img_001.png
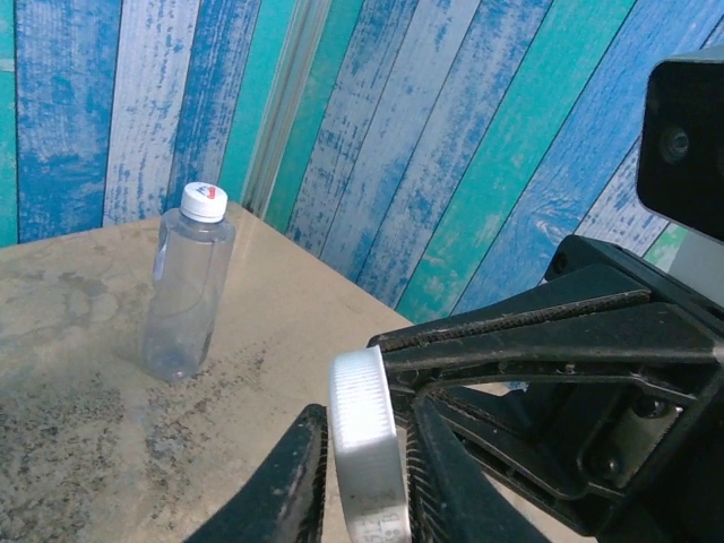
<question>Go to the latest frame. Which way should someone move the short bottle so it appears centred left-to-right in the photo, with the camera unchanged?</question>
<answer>right</answer>
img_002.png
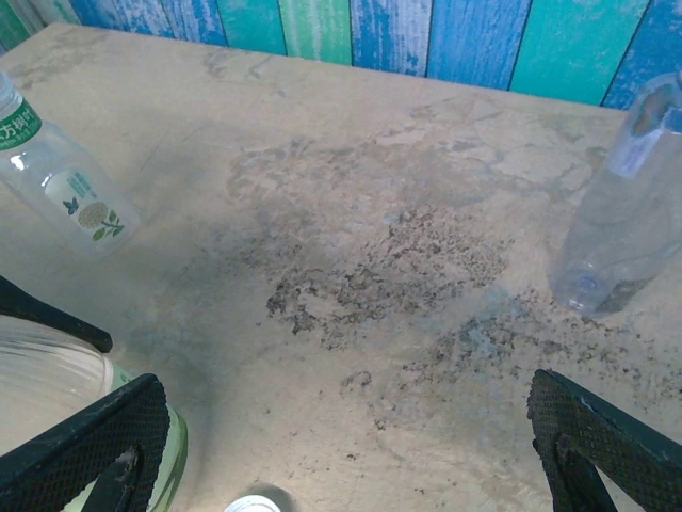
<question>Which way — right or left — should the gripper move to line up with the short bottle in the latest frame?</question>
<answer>left</answer>
